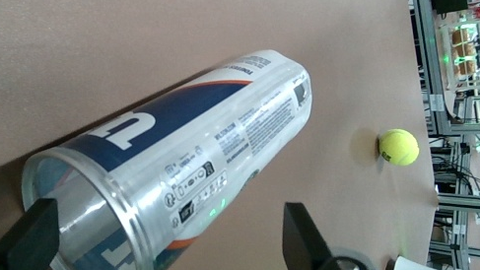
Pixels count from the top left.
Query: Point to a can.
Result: x=192, y=174
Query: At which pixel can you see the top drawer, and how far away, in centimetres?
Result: can't see any top drawer
